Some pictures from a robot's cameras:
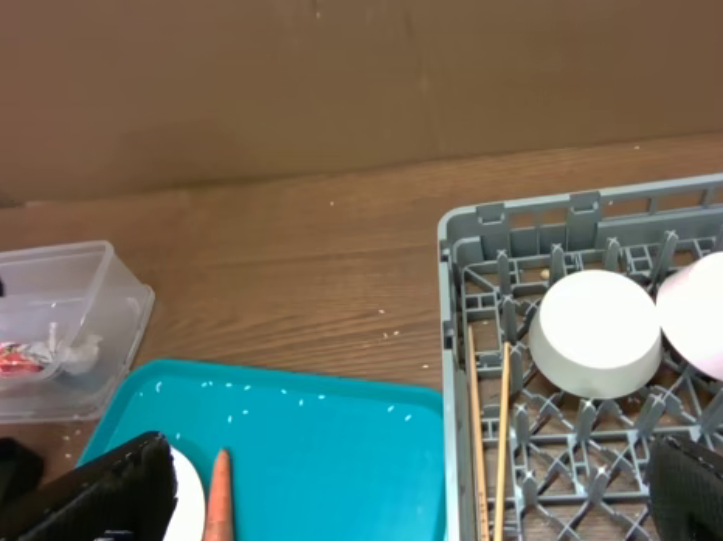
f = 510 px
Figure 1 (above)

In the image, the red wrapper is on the left.
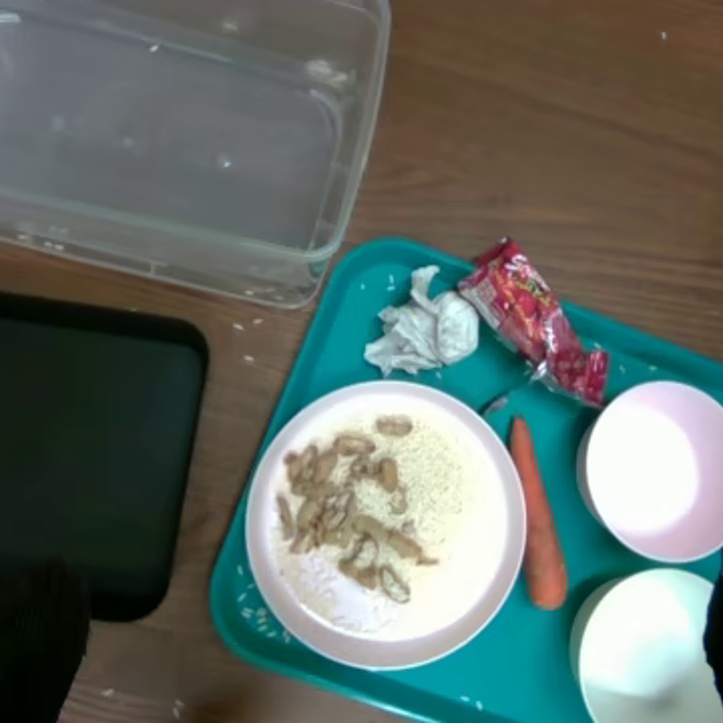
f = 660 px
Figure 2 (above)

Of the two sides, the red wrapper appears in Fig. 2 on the right.
